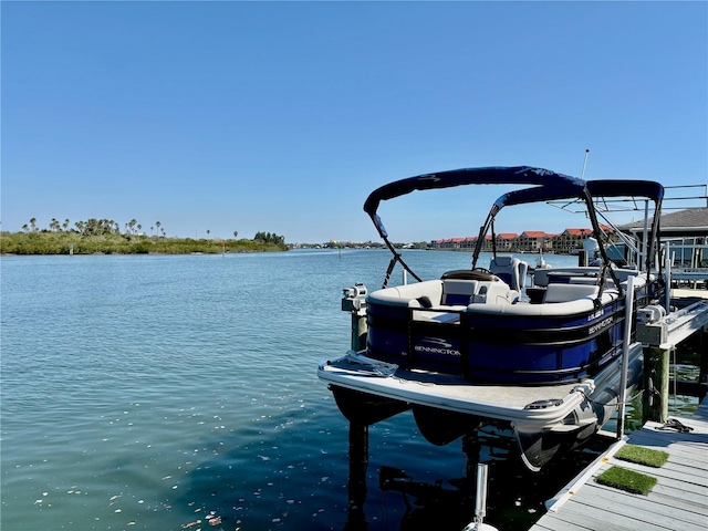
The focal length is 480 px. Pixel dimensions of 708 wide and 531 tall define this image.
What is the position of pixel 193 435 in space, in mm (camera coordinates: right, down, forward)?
(-3043, 3210, 9055)

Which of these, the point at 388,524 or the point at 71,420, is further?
the point at 71,420

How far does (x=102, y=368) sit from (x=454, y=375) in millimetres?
11696

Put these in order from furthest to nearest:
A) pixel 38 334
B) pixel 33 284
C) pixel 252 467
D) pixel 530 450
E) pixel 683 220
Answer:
pixel 33 284, pixel 683 220, pixel 38 334, pixel 252 467, pixel 530 450

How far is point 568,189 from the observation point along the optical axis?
6062 millimetres

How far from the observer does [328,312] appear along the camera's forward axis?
2514 cm

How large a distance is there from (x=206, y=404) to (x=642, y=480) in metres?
8.63

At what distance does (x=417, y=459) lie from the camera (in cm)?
808

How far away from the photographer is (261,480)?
732cm

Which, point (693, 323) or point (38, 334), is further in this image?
point (38, 334)

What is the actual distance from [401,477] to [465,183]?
459 centimetres

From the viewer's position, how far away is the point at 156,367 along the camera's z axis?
13.9 metres

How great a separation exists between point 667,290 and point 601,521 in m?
8.21

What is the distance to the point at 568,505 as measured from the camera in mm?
4672

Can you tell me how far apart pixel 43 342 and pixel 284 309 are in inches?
467

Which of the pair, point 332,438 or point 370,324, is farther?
point 332,438

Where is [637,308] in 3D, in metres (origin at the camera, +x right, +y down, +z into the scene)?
(5.42, 0.81, 9.16)

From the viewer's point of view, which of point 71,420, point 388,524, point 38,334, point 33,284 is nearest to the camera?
point 388,524

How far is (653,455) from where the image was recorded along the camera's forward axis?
18.6 feet

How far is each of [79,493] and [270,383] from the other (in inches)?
231

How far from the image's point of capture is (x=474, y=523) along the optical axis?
3910mm

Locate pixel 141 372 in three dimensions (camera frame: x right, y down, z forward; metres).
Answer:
(-5.97, 2.99, 13.43)

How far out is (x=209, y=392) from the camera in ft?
38.2
